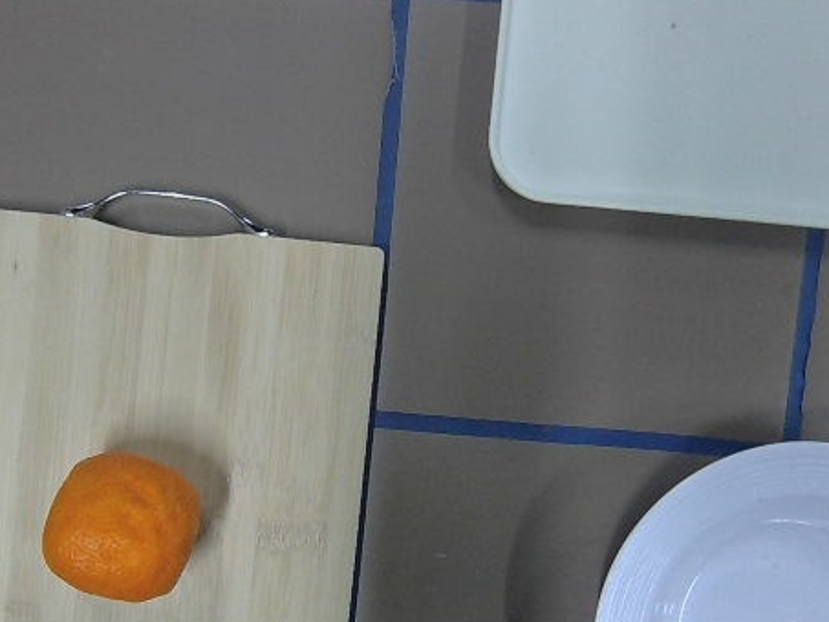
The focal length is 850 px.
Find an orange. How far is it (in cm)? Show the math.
Pixel: (121, 527)
Edges: (55, 496), (190, 558)
Span in pixels = √((190 - 55)² + (558 - 496)²) = 149 px
True span ≈ 7.2 cm
Distance = focal length × true span / span in pixels = 850 × 7.2 / 149 = 41.1 cm
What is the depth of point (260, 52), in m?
0.467
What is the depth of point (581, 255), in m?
0.475
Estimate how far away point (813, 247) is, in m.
0.476
